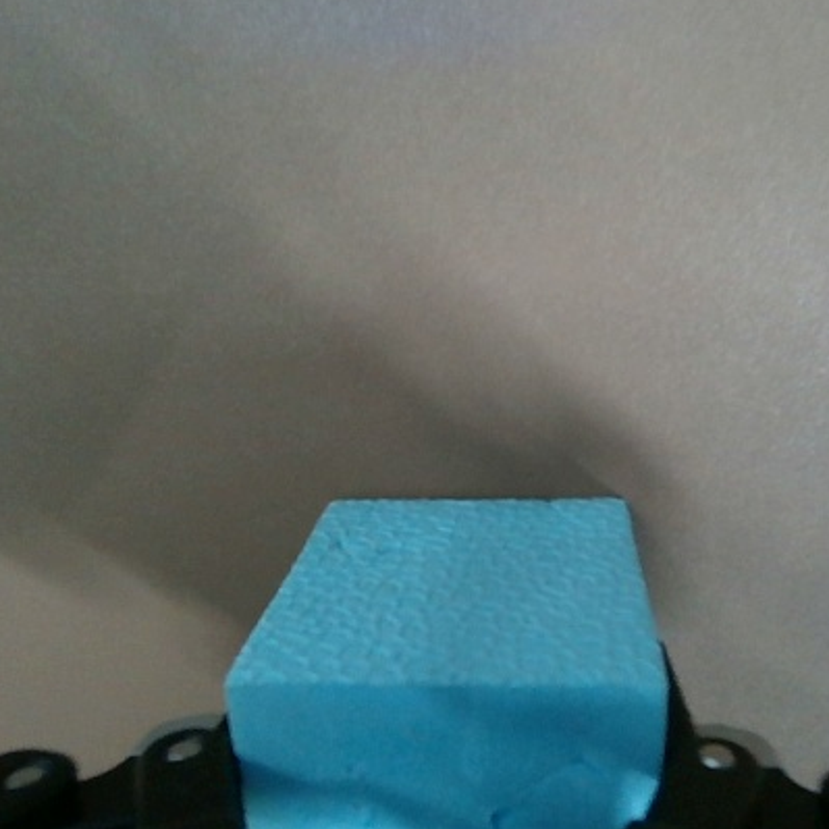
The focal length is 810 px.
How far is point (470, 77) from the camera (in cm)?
13.6
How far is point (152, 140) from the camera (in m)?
0.141
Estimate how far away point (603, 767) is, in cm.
10.8
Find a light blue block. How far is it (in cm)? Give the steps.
Pixel: (447, 684)
Edge pixels: (227, 692), (665, 692)
Size in the image = 665 - 227 = 438 px
Physical size: about 5.8 cm
Distance from the camera = focal length * physical size / size in the image = 810 * 5.8 / 438 = 10.7 cm
